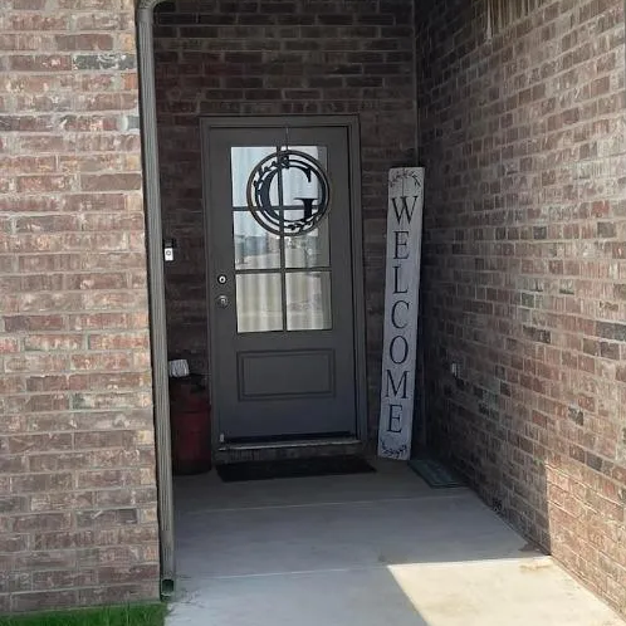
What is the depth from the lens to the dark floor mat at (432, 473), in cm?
755.9
